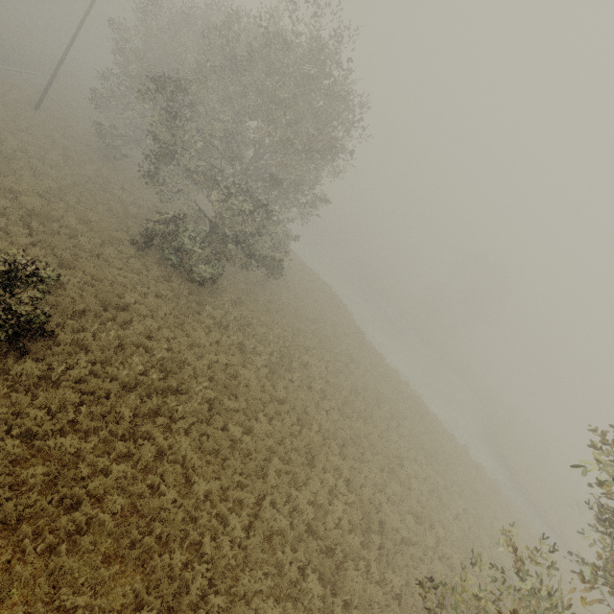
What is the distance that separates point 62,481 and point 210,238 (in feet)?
43.7

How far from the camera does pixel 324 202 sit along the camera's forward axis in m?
21.0

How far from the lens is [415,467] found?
1689 centimetres

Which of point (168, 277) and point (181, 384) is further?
point (168, 277)

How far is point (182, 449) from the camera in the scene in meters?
9.40

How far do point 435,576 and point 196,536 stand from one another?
960 cm

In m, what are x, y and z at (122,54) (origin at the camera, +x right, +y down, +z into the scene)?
(-14.04, -19.22, 23.34)

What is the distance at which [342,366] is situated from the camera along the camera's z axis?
848 inches

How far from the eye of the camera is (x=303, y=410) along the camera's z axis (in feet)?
50.1

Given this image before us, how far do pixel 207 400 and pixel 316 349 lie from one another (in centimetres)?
1105

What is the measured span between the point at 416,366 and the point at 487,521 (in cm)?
2003

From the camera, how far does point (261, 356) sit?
16359 millimetres

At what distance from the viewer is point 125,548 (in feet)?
23.4

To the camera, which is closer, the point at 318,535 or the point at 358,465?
the point at 318,535

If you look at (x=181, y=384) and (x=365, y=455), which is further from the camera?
(x=365, y=455)

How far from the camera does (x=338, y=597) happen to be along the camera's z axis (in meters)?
9.05

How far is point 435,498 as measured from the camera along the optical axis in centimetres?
1603

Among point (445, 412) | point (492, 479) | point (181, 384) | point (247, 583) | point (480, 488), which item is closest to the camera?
point (247, 583)

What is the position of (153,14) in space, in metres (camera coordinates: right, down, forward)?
(-10.51, -20.06, 21.08)

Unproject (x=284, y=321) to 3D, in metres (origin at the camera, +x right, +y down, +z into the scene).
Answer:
(-1.61, 1.06, 21.86)

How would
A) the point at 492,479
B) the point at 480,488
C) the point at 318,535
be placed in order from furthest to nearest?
1. the point at 492,479
2. the point at 480,488
3. the point at 318,535

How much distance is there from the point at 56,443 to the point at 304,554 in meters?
7.67
